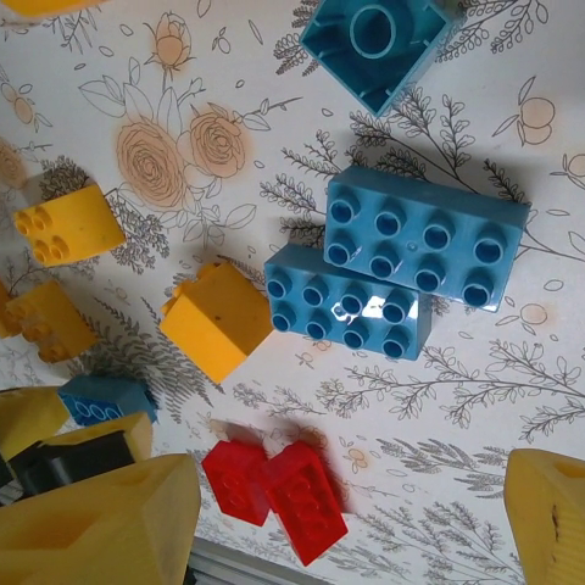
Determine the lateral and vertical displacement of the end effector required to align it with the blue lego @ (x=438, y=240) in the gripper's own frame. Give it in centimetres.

2.8 cm right; 2.3 cm up.

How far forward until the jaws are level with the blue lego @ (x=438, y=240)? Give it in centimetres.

Approximately 7.3 cm.

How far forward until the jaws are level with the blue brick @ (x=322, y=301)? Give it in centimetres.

Approximately 9.0 cm.

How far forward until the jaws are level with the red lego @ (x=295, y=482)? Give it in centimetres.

Approximately 11.7 cm.

